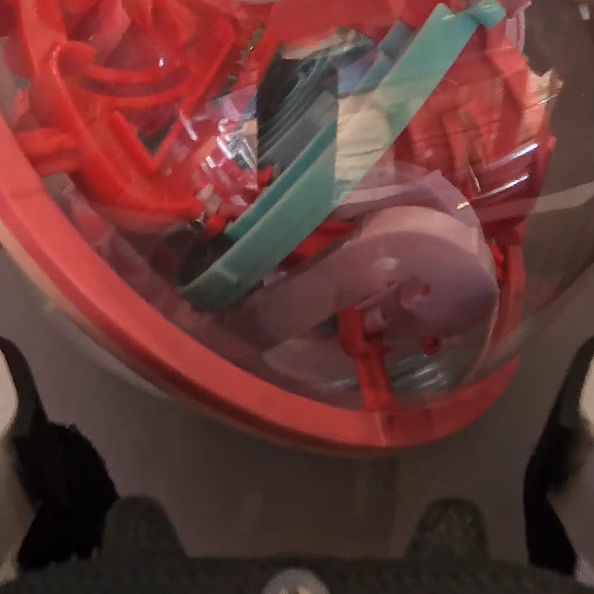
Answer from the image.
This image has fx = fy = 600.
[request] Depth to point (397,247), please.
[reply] about 90 mm
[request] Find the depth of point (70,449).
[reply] about 203 mm
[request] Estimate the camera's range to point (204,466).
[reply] about 218 mm
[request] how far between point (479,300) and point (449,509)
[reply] about 44 mm
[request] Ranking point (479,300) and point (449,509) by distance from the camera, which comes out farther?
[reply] point (479,300)
